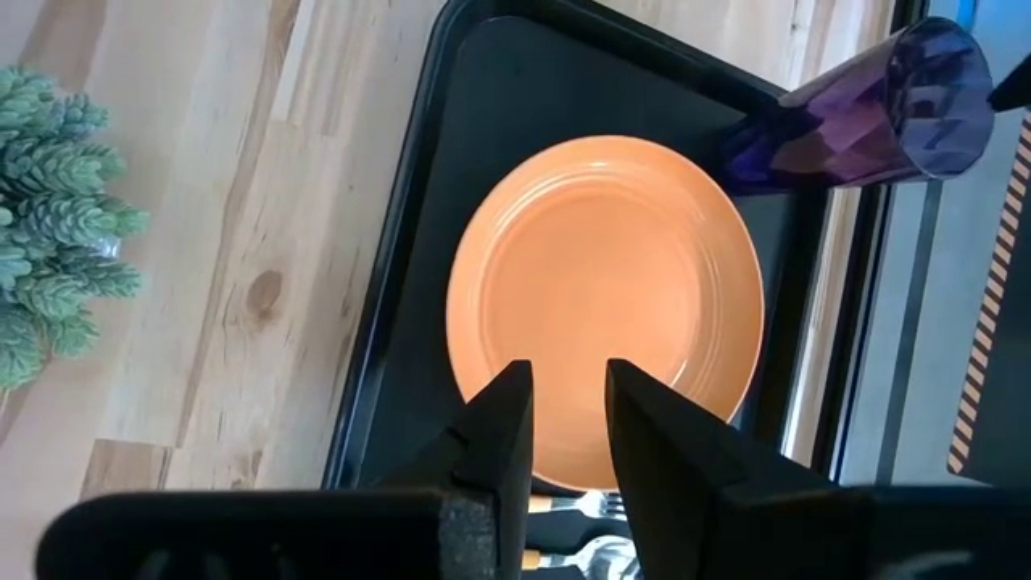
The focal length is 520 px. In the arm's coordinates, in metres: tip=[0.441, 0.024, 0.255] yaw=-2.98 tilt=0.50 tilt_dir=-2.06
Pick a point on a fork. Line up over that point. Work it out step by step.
Fork: pixel (600, 508)
Spot straight below the gripper: (421, 329)
Error right in the image ≈ 0.136 m
Error up in the image ≈ -0.140 m
Image right, in the arm's axes = (cos(yaw), sin(yaw)) = (cos(-2.98), sin(-2.98)) = (-0.987, -0.161)
Image up, in the arm's axes = (-sin(yaw), cos(yaw)) = (0.161, -0.987)
Move = error right · image right + error up · image up = 0.136 · (-0.987, -0.161) + (-0.140) · (0.161, -0.987) = (-0.157, 0.116) m
Target = tip + move = (0.441, 0.024) + (-0.157, 0.116) = (0.284, 0.140) m
Distance to move = √((-0.157)² + 0.116²) = 0.195 m
Lined up to begin with (within 0.02 m)? 0.195 ≥ 0.02, so no
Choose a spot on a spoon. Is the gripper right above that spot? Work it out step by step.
Spoon: pixel (600, 555)
Spot straight below the gripper: (421, 329)
Error right in the image ≈ 0.134 m
Error up in the image ≈ -0.172 m
Image right, in the arm's axes = (cos(yaw), sin(yaw)) = (cos(-2.98), sin(-2.98)) = (-0.987, -0.161)
Image up, in the arm's axes = (-sin(yaw), cos(yaw)) = (0.161, -0.987)
Move = error right · image right + error up · image up = 0.134 · (-0.987, -0.161) + (-0.172) · (0.161, -0.987) = (-0.160, 0.148) m
Target = tip + move = (0.441, 0.024) + (-0.160, 0.148) = (0.281, 0.172) m
Distance to move = √((-0.160)² + 0.148²) = 0.218 m
Lined up (within 0.02 m)? 0.218 ≥ 0.02, so no
